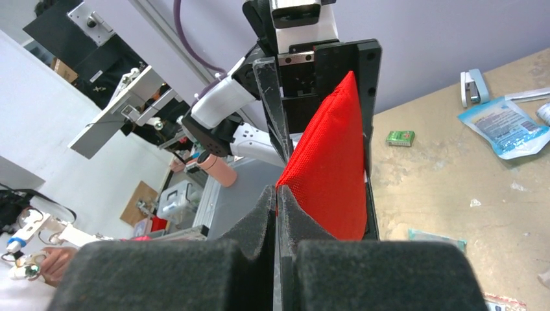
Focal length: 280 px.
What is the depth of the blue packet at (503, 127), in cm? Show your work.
Physical size ≈ 8.9 cm
Edge pixels: (490, 142), (521, 109)
Apparent size = √((521 - 490)² + (142 - 109)²) = 45 px
Distance = focal length · physical size / apparent size = 280 · 8.9 / 45 = 55.4 cm
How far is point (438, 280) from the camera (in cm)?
3.1
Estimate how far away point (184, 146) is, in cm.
158.1
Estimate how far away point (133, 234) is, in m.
2.535
